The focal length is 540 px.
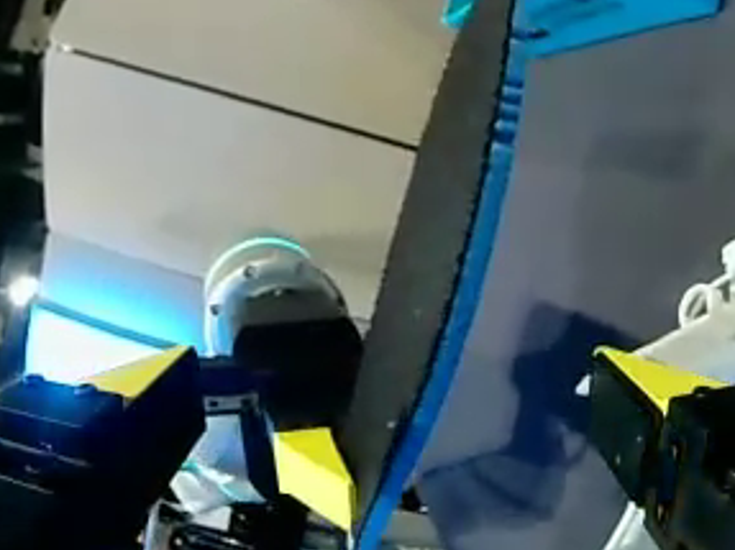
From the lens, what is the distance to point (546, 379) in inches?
20.45

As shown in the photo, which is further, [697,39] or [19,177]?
[19,177]

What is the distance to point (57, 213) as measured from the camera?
1.847m

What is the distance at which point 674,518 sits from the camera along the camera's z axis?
7.1cm

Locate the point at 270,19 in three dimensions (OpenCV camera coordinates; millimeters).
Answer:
(-321, -799, 1551)

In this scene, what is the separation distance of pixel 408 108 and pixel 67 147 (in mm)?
1191

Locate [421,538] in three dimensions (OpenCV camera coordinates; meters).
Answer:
(0.167, 0.914, 1.685)

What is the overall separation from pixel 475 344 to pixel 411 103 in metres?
1.139

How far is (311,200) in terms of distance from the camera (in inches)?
68.25

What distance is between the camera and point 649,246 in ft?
1.328

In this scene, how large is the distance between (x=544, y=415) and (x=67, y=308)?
1916 mm

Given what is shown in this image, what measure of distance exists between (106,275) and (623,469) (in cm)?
214.6

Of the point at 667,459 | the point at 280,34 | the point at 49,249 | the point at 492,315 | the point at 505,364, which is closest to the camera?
the point at 667,459

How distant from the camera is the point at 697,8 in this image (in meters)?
0.346

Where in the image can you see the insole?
(439, 198)

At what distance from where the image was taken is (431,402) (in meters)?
0.104

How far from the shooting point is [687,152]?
1.214ft

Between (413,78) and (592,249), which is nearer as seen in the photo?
(592,249)
